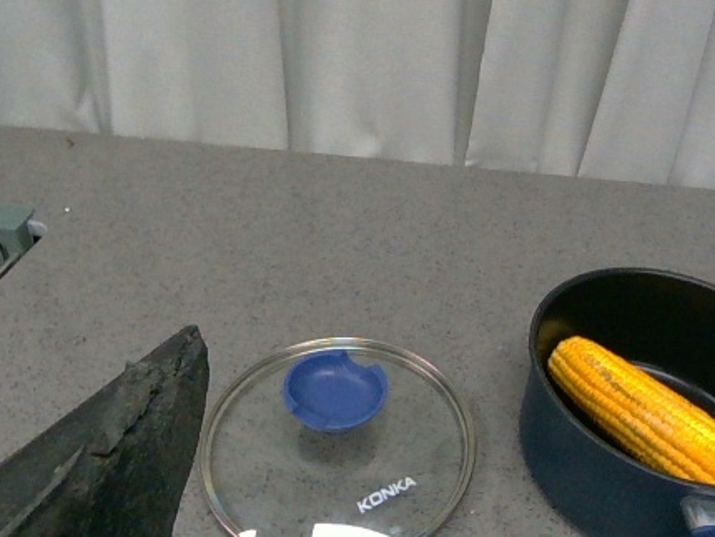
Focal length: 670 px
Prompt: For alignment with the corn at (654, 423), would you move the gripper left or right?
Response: Right

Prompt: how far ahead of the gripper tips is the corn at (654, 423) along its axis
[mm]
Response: Roughly 189 millimeters

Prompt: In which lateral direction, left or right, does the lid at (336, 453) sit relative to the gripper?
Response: Left

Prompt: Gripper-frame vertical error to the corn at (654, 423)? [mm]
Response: Down: 213 millimeters

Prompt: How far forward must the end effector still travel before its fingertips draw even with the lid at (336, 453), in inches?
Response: Roughly 8.2 inches

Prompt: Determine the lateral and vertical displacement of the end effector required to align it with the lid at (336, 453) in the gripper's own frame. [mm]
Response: Left: 60 millimeters, down: 258 millimeters

